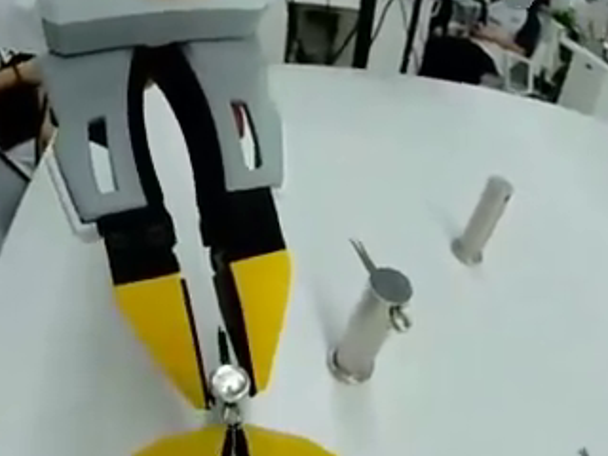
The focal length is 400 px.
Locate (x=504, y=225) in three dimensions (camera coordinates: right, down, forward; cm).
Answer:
(18.1, -0.5, 32.9)

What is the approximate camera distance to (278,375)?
0.628 ft

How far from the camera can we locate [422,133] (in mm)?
435

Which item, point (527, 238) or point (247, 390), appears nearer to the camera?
point (247, 390)

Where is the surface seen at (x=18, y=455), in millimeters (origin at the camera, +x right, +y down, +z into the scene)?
(-124, 105, 127)

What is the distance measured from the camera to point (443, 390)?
19.9cm

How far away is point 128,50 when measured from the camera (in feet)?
0.388

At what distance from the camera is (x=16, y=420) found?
13.9 cm

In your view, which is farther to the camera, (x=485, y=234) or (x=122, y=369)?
(x=485, y=234)

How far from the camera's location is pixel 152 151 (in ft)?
1.073

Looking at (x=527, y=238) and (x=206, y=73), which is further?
(x=527, y=238)

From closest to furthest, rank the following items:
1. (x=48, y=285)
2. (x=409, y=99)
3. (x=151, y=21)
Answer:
(x=151, y=21) → (x=48, y=285) → (x=409, y=99)

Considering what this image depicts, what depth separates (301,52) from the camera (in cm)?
239.5

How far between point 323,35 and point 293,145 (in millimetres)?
2252

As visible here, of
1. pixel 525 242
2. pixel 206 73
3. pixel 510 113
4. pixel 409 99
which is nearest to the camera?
pixel 206 73

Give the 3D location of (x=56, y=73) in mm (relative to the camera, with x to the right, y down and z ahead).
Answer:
(-78, -53, 107)

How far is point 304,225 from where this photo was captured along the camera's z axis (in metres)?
0.283

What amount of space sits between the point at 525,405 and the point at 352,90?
16.47 inches

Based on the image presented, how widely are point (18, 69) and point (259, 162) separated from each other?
880 millimetres

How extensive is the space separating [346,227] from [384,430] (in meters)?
0.148

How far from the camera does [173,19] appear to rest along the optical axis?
11.0cm

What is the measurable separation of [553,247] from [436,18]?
7.427ft

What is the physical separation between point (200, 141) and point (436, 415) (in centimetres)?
17.3
